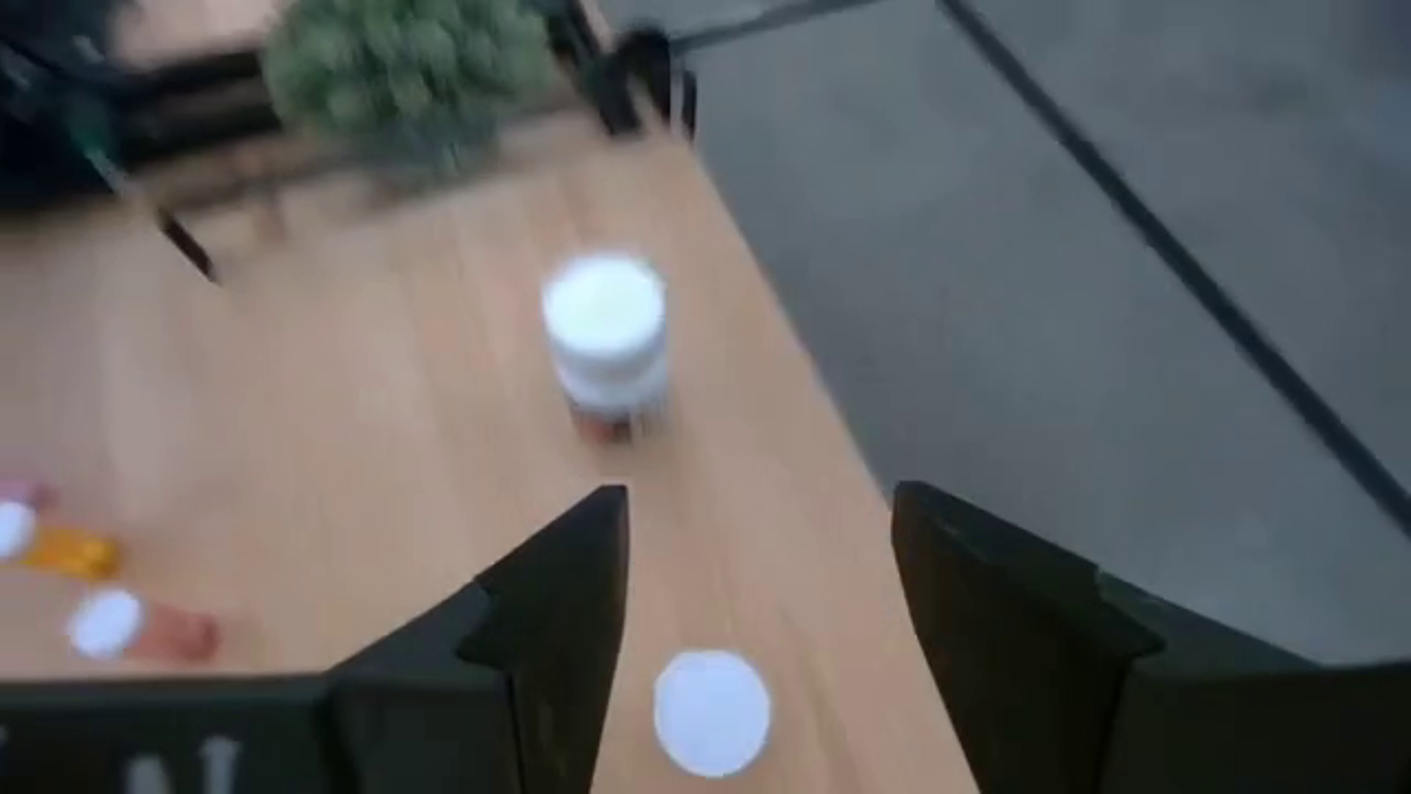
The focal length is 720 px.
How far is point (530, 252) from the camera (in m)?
0.28
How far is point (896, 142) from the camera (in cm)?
143.8
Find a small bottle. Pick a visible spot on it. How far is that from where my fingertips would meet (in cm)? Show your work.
Where the fingertips would meet: at (770, 519), depth ~ 10.9 cm
Small bottle: at (605, 296), depth ~ 19.7 cm
Ahead = object depth - fingertip depth = 19.7 - 10.9 = 8.8 cm
Right of the fingertips ~ -3.7 cm
Down from the fingertips ~ -4.6 cm
Total distance = sqrt(ahead**2 + right**2 + down**2) = sqrt(8.8**2 + (-3.7)**2 + (-4.6)**2) = 10.6 cm
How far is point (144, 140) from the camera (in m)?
0.46
